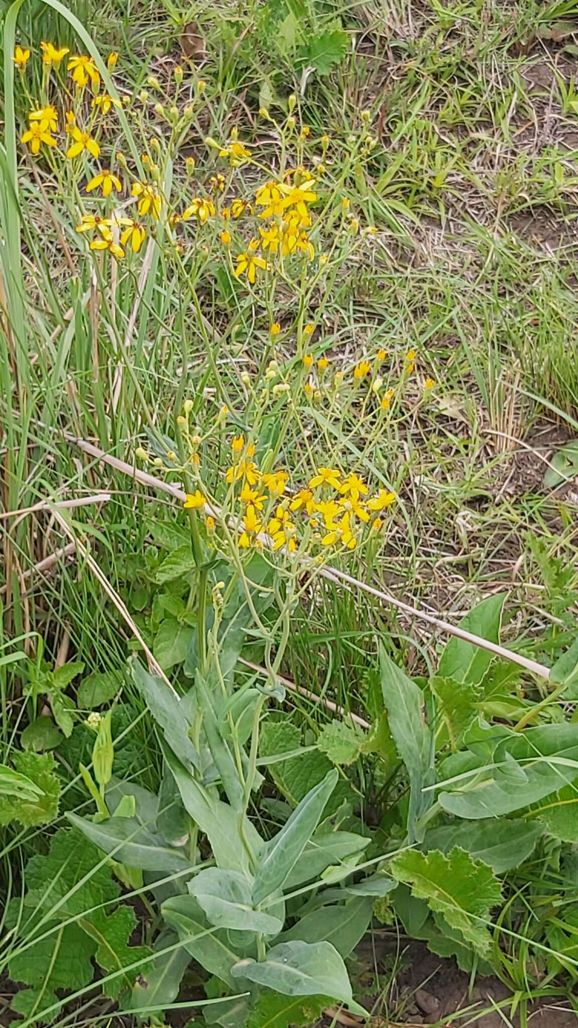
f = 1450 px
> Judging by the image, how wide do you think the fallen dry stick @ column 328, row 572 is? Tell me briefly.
That'd be about 7 mm.
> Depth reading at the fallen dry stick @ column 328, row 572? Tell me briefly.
Roughly 1176 mm from the viewpoint.
